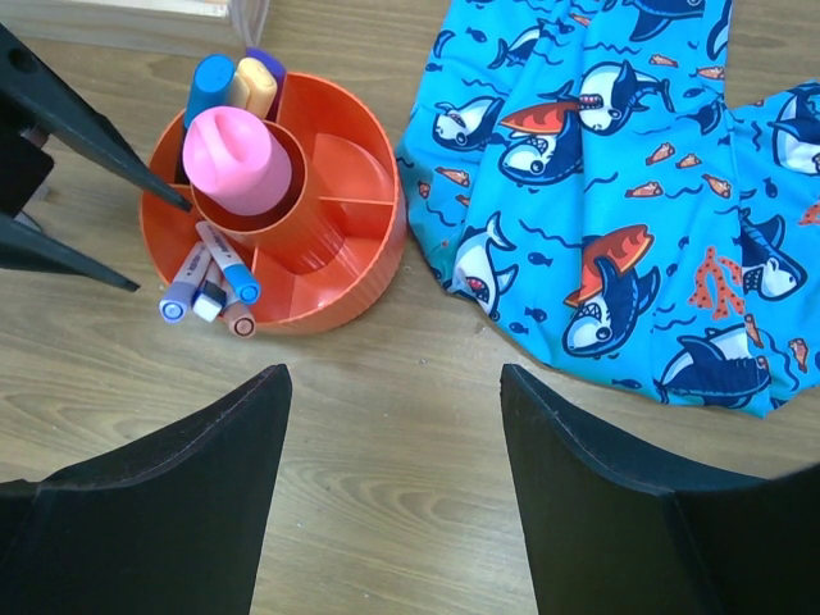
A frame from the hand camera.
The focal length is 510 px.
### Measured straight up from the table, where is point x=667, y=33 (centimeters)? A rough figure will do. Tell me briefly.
Its height is 2 centimetres.

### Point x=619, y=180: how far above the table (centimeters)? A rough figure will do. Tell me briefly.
Its height is 6 centimetres.

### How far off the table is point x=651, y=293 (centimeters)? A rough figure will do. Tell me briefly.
It's 5 centimetres up.

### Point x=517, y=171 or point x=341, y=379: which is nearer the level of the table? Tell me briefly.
Point x=341, y=379 is lower.

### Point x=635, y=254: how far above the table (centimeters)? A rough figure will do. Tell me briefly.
Its height is 5 centimetres.

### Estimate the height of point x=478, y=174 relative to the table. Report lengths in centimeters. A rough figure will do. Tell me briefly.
It's 4 centimetres up.

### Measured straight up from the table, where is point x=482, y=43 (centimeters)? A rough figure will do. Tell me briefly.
It's 0 centimetres up.

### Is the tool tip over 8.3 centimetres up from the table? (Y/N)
Y

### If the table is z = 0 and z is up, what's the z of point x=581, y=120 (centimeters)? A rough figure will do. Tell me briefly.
It's 5 centimetres up.

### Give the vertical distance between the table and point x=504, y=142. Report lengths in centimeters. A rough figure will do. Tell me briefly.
Its height is 3 centimetres.

